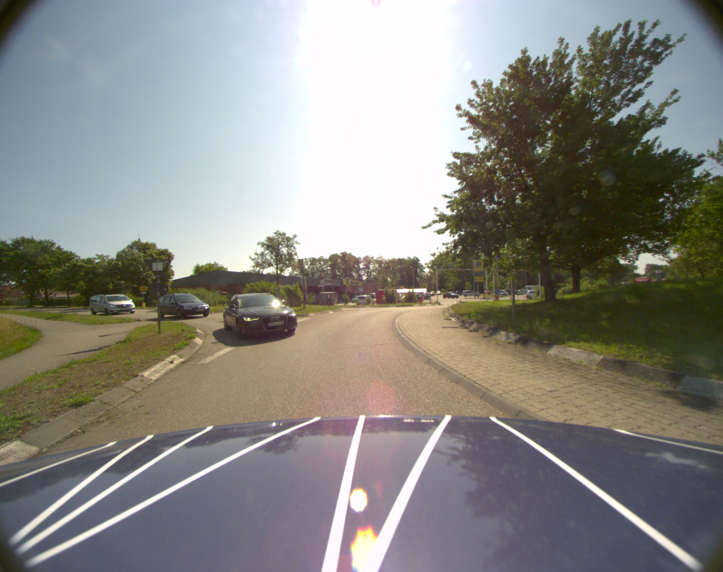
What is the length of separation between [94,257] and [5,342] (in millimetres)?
59246

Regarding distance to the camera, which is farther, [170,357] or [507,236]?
[507,236]

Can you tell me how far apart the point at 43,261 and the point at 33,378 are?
69587 mm

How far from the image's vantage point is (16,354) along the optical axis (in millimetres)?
7789

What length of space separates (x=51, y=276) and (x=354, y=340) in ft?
235

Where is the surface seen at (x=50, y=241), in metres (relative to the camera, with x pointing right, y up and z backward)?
(-62.29, 9.48, -50.69)

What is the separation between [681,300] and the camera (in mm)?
6965

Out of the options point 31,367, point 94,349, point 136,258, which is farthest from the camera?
point 136,258

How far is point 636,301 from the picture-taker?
789 cm

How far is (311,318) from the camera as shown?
13807 mm

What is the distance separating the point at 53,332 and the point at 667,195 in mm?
26251

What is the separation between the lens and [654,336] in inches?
217

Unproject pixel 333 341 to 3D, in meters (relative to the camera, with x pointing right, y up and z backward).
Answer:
(-0.89, -1.59, -7.70)

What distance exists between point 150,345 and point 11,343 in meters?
4.89

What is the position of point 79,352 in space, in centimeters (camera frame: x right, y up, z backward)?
(-876, -197, -784)

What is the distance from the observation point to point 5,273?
2055 inches

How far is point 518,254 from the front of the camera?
55.6 ft

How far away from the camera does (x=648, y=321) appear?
6.37 meters

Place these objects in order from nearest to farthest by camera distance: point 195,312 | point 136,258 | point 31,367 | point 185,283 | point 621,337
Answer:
point 621,337
point 31,367
point 195,312
point 136,258
point 185,283

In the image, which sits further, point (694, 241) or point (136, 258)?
point (136, 258)

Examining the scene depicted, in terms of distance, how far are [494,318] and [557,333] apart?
7.67 ft

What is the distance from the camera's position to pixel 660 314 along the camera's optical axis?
649 cm
